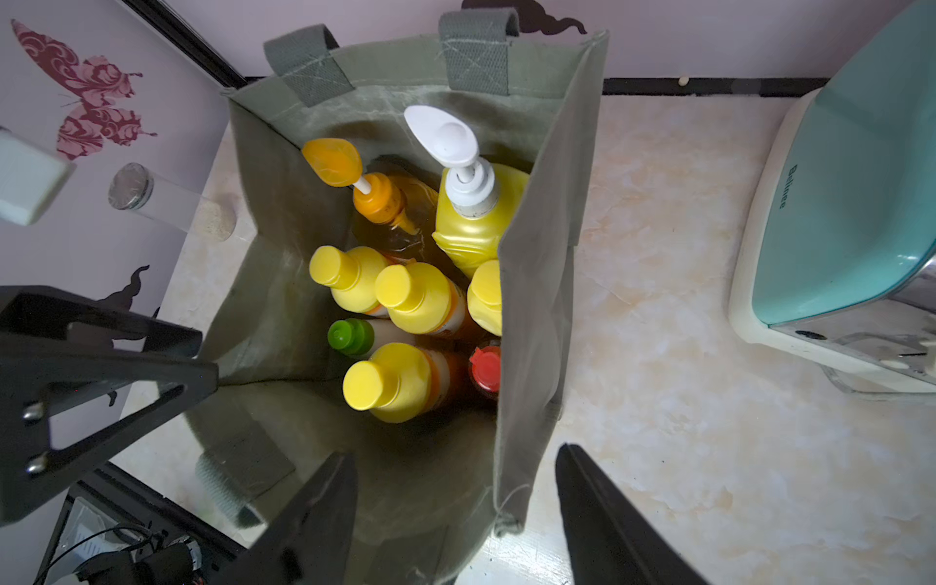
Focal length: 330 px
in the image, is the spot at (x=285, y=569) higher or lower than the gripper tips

lower

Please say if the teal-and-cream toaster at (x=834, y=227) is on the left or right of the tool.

right

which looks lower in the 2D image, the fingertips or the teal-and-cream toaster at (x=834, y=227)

the fingertips

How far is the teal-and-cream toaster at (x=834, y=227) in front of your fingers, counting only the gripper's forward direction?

around 7.2 in

